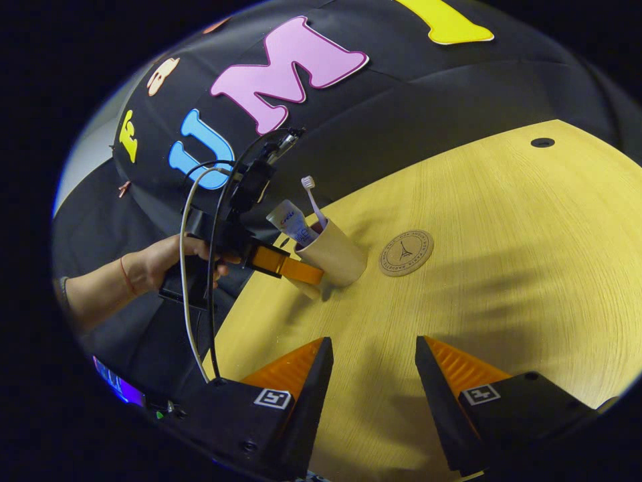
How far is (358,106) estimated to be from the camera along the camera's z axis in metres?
0.406

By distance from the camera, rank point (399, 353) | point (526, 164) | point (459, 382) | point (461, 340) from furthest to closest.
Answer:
point (526, 164) > point (399, 353) > point (461, 340) > point (459, 382)

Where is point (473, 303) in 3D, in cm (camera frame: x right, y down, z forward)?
(14.1, 6.8, 15.9)

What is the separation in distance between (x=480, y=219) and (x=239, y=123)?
63.5 centimetres

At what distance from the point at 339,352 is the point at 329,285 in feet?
0.475

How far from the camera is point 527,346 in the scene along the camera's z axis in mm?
87

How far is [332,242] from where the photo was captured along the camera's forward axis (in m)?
0.303

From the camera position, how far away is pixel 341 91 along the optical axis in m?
0.383

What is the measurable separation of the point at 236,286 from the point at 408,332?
1210 mm

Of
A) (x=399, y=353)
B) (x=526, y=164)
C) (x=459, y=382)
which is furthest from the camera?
(x=526, y=164)

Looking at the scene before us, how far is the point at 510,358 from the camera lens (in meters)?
0.093

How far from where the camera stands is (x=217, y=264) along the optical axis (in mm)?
269

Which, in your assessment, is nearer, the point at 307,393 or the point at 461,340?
the point at 307,393

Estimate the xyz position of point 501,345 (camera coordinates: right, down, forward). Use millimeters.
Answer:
(140, 98, 108)

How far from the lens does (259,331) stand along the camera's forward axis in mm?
452

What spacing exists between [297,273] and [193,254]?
0.152 metres

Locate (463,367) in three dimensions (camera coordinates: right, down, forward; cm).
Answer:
(7.4, 8.1, 8.0)

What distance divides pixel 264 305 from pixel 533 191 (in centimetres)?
61.9

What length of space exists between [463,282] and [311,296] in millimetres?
222

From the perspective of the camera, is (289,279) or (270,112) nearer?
(289,279)

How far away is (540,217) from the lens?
0.148m

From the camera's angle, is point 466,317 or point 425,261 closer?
point 466,317

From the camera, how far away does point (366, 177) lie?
57.7 centimetres
